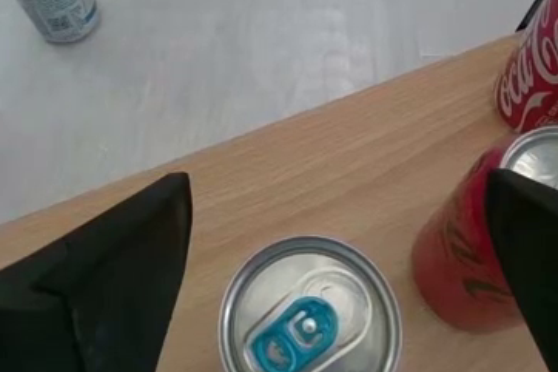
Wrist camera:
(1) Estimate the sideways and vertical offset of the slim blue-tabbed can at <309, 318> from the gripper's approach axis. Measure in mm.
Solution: left: 5 mm and down: 48 mm
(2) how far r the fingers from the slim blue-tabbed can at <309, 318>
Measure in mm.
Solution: roughly 51 mm
